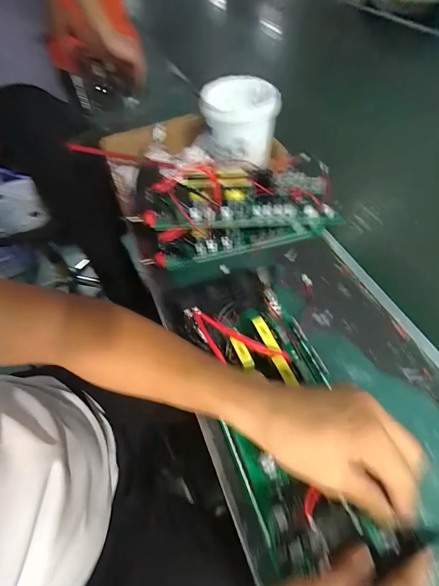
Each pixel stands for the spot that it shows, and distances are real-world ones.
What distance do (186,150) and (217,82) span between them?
0.418 feet

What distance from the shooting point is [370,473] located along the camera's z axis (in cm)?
20.5

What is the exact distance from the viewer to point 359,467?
0.207 m

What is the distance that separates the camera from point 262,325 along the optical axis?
34.0 cm

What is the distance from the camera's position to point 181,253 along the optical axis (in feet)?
1.492

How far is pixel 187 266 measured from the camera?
1.487 ft

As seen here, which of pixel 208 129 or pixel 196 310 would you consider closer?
pixel 196 310

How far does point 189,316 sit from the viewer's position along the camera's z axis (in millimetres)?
352

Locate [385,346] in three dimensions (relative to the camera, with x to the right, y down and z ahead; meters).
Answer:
(0.199, 0.064, 0.360)

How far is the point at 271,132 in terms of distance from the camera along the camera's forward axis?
1.728ft

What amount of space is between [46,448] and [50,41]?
3.159ft

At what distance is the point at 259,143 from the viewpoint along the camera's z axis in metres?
0.557

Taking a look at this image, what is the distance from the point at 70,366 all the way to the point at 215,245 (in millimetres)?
256

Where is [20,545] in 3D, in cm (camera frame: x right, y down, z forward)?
(-16.5, 20.9, 24.8)

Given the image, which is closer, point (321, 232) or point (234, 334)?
point (234, 334)

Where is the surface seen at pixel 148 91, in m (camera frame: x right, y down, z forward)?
(-0.211, -0.602, 0.894)

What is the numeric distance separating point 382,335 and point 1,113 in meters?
1.012

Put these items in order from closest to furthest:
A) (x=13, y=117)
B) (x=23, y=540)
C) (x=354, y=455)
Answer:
(x=354, y=455) → (x=23, y=540) → (x=13, y=117)

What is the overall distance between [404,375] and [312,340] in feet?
0.349

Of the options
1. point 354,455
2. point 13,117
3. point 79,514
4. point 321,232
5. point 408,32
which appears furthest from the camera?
point 408,32

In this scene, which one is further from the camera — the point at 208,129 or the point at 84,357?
the point at 208,129

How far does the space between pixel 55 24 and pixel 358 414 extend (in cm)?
100.8

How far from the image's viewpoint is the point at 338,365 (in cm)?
34.6
